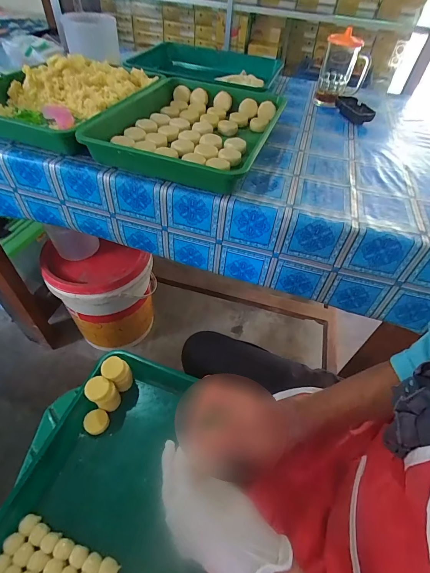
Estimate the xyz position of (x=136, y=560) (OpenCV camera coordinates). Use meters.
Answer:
(-0.105, 0.363, 0.397)

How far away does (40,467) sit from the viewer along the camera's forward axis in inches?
17.78

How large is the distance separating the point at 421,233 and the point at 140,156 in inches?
16.14

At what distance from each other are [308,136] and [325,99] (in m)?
0.193

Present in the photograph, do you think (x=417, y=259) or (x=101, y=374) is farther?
(x=101, y=374)

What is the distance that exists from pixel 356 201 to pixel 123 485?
0.559 m

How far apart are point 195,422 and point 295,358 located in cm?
86.3

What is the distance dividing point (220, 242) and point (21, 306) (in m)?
0.694

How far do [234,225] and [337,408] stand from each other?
28.6cm

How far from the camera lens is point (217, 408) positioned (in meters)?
0.342

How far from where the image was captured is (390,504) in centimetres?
29.5

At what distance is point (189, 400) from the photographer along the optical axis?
1.143 feet

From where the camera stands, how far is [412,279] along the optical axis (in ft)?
1.447

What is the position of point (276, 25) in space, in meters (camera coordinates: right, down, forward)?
(0.259, -1.104, 1.268)

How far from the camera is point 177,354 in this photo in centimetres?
114.8

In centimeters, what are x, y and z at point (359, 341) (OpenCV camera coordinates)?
(50.1, 19.2, 104.2)

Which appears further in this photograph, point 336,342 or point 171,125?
point 336,342

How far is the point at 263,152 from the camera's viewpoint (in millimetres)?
544

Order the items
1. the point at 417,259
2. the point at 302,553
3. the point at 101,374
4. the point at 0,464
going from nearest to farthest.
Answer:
1. the point at 302,553
2. the point at 417,259
3. the point at 101,374
4. the point at 0,464

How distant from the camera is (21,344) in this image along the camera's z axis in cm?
106.1

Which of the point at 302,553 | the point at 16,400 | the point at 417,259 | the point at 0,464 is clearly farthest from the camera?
the point at 16,400

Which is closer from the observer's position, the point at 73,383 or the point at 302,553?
the point at 302,553

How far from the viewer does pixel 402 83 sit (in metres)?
1.305
